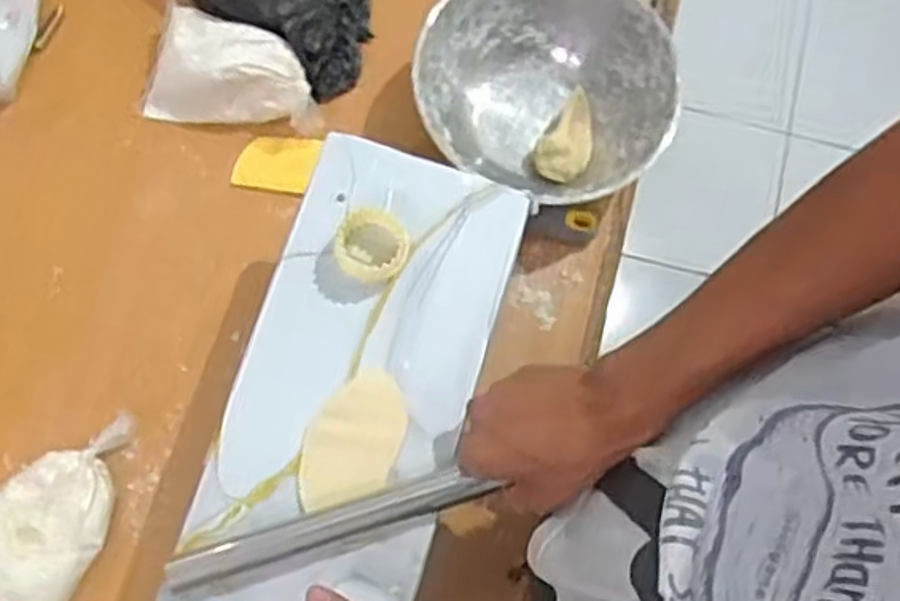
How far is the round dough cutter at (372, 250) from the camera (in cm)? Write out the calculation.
Edges: (333, 245), (410, 245)
Physical span across the view ≈ 5.4 cm
Apparent span = 410 − 333 = 77 px
Focal length ≈ 920 px
Distance from the camera = focal length × physical span / apparent span = 920 × 5.4 / 77 = 64.5 cm
